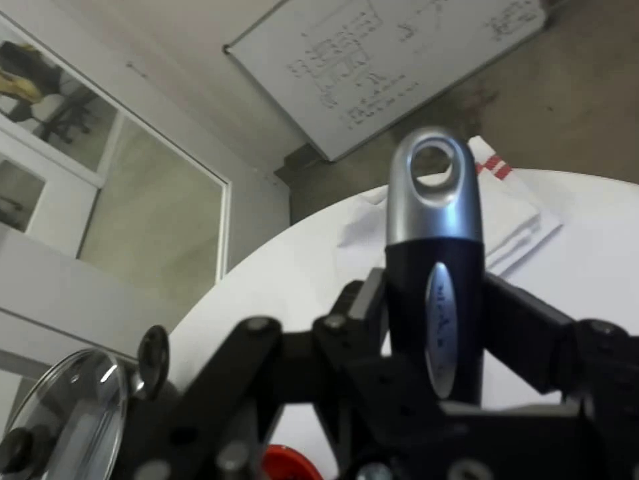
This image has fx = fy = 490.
When you look at this picture and think about how far things are from the camera, which would you say is nearer, pixel column 565, row 259 or pixel column 590, row 155?
Pixel column 565, row 259 is closer.
Which one's nearer, pixel column 333, row 189 or pixel column 80, row 33?
Pixel column 80, row 33 is closest.
Tell me the distance from the viewpoint to pixel column 376, row 34. Report lengths in metres.
1.75 m from the camera.
How far is pixel column 333, row 77 from me, looking through this camera? Report lengths in metres.
It's about 1.87 m away.
Estimate how far from the lens pixel column 228, row 90 is. Report lengths in metres.
Depth: 1.91 m.
Distance between pixel column 228, row 90 and pixel column 333, row 189 please
Report lengths in metres.
Close to 0.56 m.
